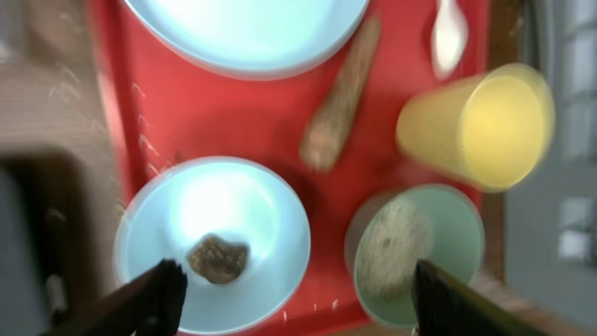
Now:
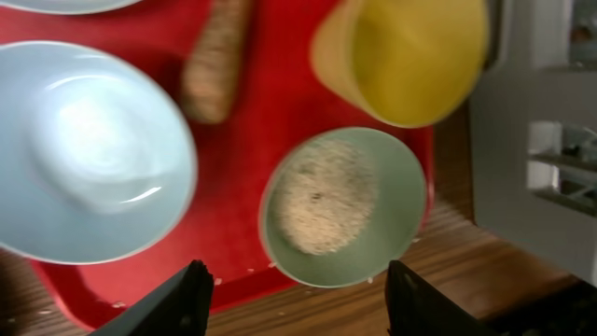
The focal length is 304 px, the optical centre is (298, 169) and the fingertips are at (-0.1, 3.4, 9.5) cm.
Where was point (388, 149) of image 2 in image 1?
[449, 208]
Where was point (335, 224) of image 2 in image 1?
[398, 268]
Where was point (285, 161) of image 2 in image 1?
[369, 208]
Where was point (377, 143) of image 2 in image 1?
[440, 202]
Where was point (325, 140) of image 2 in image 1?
[402, 195]
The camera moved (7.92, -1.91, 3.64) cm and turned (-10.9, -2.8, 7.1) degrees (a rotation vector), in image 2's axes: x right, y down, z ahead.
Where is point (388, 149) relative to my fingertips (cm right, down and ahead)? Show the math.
Same point in image 1: (449, 208)
Lens distortion: small
Corrected for the turn = (449, 208) rotated by (10.9, 2.8, -7.1) degrees = (468, 130)
Parallax in x = 468 - 388 = 80 px
Pixels from centre = 468 - 298 = 170 px
Depth = (focal length * move right - pixels from centre * move ahead) / parallax = (304 * 7.92 - 170 * 3.64) / 80 = (2407.68 - 618.8) / 80 = 1788.88 / 80 = 22.4 cm
Right of the camera = (x - centre x) * depth / focal length = (388 - 298) * 22.4 / 304 = 6.6 cm
Down from the camera = (y - centre y) * depth / focal length = (149 - 169) * 22.4 / 304 = -1.5 cm
From the fingertips = (right, down, depth) - fingertips = (6.6, -1.5, 22.4) - (-0.1, 3.4, 9.5) = (6.7, -4.9, 12.9) cm
Between the fingers? no
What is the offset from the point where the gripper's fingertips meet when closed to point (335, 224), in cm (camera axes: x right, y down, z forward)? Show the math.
Same point in image 1: (398, 268)
Lens distortion: small
Corrected for the turn = (398, 268) rotated by (10.9, 2.8, -7.1) degrees = (418, 195)
Parallax in x = 418 - 335 = 83 px
Pixels from centre = 418 - 298 = 120 px
Depth = (focal length * move right - pixels from centre * move ahead) / parallax = (304 * 7.92 - 120 * 3.64) / 83 = (2407.68 - 436.8) / 83 = 1970.88 / 83 = 23.7 cm
Right of the camera = (x - centre x) * depth / focal length = (335 - 298) * 23.7 / 304 = 2.9 cm
Down from the camera = (y - centre y) * depth / focal length = (224 - 169) * 23.7 / 304 = 4.3 cm
From the fingertips = (right, down, depth) - fingertips = (2.9, 4.3, 23.7) - (-0.1, 3.4, 9.5) = (3.0, 0.9, 14.2) cm
Between the fingers? no
